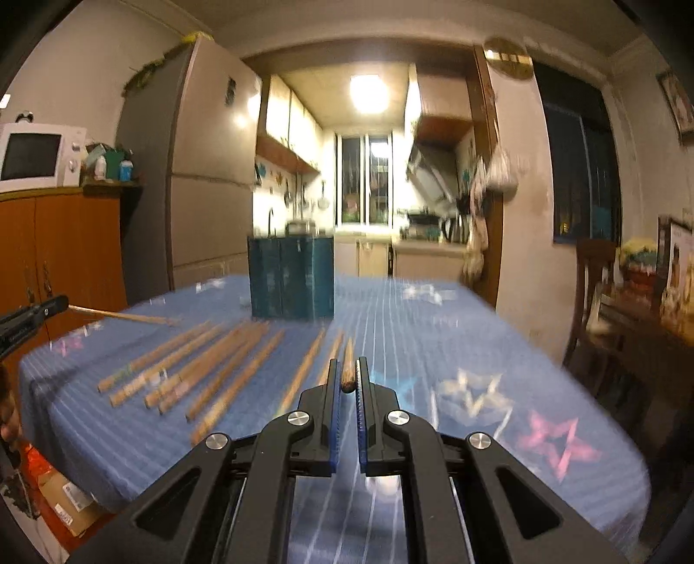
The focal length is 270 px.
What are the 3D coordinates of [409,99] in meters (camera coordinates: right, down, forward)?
(0.598, -1.835, 1.957)

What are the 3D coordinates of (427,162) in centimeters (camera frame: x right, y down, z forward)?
(68.6, -111.6, 197.7)

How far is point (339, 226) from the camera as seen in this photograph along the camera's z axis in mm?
3585

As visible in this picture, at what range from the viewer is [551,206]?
44.06 inches

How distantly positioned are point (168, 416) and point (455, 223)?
180.0 cm

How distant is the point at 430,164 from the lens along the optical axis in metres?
1.964

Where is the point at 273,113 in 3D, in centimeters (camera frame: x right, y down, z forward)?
(-59.0, -150.9, 177.8)

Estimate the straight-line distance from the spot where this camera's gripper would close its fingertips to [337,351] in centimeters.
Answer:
18.4

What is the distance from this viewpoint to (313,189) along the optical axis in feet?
11.200

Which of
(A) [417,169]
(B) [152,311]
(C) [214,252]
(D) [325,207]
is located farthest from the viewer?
(D) [325,207]

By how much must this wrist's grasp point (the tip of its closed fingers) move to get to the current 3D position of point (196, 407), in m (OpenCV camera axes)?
(-0.126, 0.057, 0.055)

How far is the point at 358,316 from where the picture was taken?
448mm

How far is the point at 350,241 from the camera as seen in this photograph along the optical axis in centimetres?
307.4

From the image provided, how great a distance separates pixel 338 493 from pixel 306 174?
3.725m

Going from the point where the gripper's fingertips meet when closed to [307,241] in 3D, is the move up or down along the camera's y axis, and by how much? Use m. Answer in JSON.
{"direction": "up", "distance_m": 0.117}

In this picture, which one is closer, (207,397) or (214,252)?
(207,397)

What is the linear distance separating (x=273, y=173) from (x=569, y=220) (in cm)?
286.3

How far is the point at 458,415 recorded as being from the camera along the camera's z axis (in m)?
0.186

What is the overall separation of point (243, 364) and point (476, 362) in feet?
0.854

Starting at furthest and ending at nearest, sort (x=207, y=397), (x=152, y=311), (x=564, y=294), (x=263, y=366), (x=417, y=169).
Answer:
(x=417, y=169) > (x=564, y=294) > (x=152, y=311) > (x=263, y=366) > (x=207, y=397)

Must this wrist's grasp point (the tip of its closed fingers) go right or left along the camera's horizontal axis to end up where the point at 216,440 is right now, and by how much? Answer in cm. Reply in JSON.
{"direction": "left", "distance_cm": 3.6}

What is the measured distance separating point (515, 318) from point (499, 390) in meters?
1.358

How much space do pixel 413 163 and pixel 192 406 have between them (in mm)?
2770

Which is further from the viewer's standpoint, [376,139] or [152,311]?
[376,139]

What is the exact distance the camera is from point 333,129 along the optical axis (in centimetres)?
321.3

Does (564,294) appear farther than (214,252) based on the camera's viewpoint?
Yes

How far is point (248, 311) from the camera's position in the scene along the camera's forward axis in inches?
18.38
